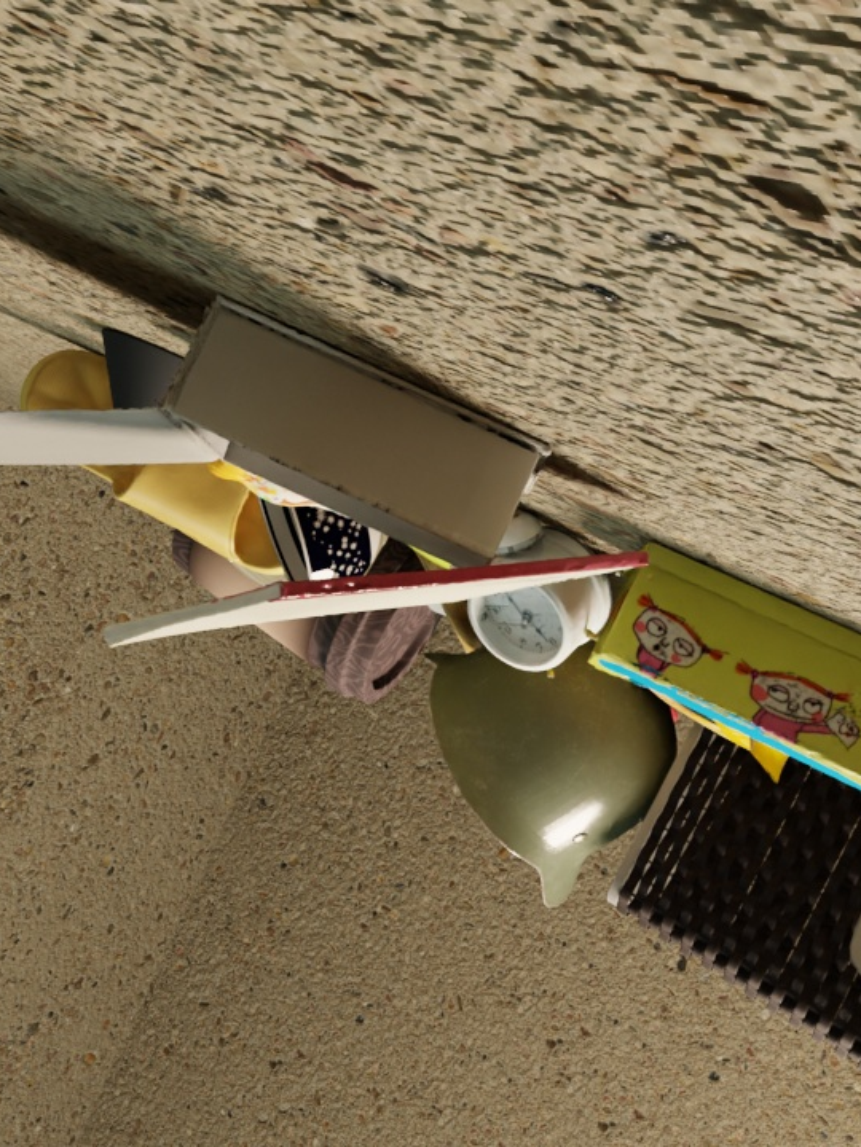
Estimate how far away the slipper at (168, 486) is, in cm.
108.1
